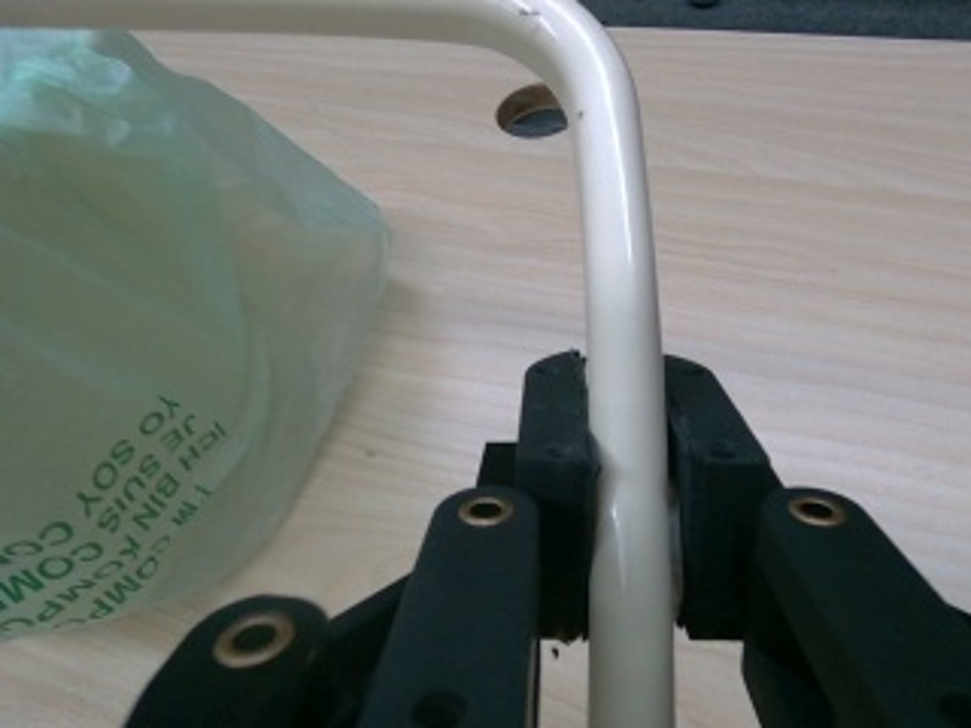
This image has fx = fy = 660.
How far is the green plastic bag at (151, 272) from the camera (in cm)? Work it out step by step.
Actual size ≈ 16.8 cm
Edges: (151, 59), (151, 599)
Size in pixels = 599 - 59 = 540 px
Distance from the camera = focal length · actual size / size in pixels = 660 · 16.8 / 540 = 20.5 cm
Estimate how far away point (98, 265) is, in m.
0.180
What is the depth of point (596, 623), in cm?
7.7
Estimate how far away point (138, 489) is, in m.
0.201
